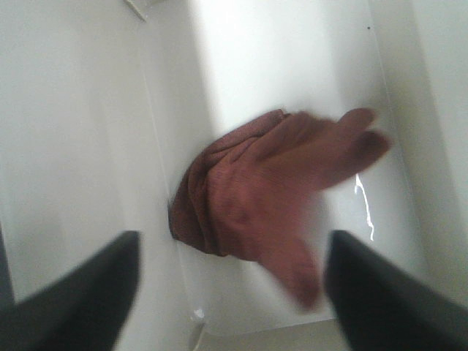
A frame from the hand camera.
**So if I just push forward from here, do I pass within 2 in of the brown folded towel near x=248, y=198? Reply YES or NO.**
NO

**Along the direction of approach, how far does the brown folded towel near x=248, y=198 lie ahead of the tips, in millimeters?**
185 mm along the approach axis.

